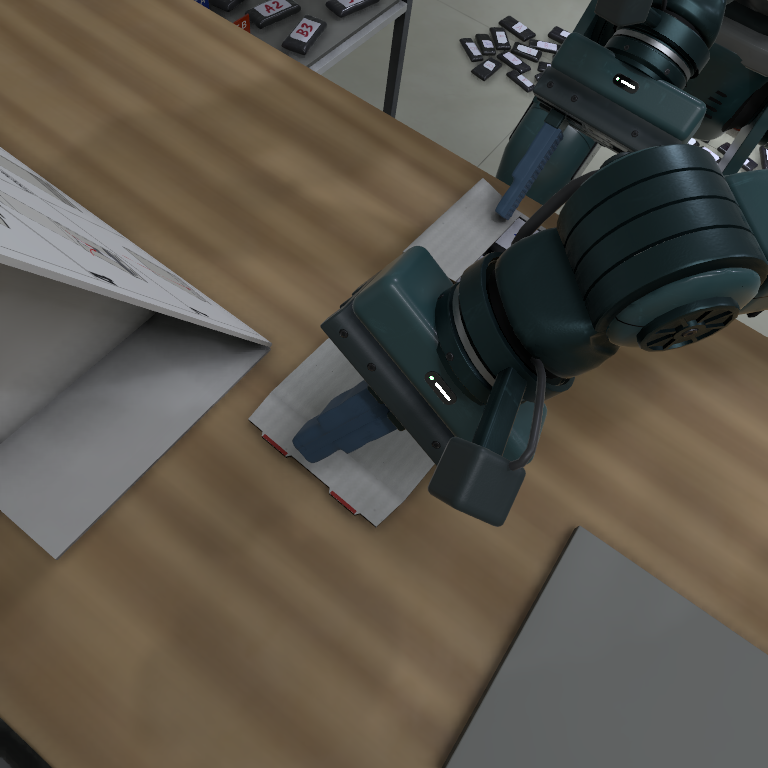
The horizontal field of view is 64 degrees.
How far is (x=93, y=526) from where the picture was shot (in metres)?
0.38

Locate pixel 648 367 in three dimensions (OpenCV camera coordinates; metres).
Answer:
(0.206, -0.013, 0.477)

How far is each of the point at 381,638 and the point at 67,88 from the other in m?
0.53

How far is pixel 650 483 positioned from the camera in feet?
1.41

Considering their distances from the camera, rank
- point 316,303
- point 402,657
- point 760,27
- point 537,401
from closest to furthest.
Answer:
point 537,401, point 402,657, point 316,303, point 760,27

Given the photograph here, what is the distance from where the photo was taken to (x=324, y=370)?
44.0 centimetres

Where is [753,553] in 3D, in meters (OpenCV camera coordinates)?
(0.251, 0.115, 0.415)

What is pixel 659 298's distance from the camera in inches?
8.17

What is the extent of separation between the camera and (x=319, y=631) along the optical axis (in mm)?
362

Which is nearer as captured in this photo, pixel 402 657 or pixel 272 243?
pixel 402 657

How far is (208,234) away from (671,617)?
1.406 feet

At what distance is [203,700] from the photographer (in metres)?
0.34

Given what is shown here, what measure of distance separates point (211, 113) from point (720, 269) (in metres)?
0.49

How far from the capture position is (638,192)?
21.3cm

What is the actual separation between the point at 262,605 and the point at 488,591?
0.14 meters

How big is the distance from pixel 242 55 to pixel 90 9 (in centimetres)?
15.9

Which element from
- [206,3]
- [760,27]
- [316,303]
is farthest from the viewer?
[206,3]

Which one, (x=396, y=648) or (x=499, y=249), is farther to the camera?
(x=499, y=249)

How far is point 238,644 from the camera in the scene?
1.161 ft

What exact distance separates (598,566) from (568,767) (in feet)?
0.38

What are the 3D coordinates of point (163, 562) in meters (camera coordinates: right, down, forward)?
(-0.133, 0.108, 0.370)

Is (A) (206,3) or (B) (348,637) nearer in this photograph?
(B) (348,637)

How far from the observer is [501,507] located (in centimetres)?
21.7
